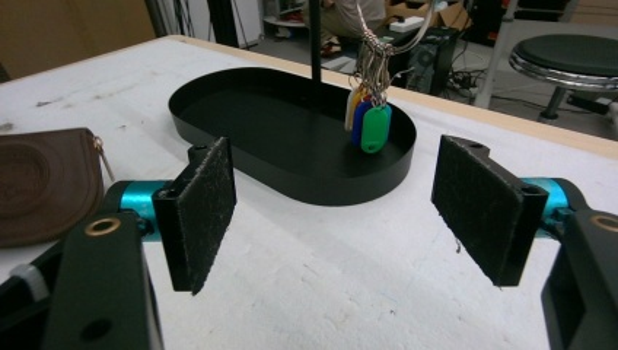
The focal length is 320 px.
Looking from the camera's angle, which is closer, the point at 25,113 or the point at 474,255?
the point at 474,255

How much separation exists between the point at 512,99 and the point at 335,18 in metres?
1.130

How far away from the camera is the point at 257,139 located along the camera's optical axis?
348 mm

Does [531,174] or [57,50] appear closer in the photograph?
[531,174]

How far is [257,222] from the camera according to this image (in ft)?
0.832

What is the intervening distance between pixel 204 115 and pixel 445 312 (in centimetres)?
33.2

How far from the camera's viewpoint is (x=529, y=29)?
4.720 ft

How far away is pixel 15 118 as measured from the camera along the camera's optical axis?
415mm

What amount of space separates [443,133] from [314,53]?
167 mm

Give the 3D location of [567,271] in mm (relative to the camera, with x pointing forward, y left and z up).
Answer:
(68, -56, -21)

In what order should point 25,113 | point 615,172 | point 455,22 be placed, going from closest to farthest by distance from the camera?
point 615,172, point 25,113, point 455,22

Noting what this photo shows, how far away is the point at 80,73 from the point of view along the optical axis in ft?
1.763

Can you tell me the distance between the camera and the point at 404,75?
168.5 centimetres

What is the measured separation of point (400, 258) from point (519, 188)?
0.158 metres

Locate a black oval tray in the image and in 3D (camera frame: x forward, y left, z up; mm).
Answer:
(241, 102), at (418, 89, 95)

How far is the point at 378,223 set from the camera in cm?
24.7

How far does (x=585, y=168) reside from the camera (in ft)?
0.944

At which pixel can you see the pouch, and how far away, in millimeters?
[44, 181], 240 millimeters

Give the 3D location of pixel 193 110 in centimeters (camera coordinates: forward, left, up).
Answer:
(40.7, 14.9, 8.3)
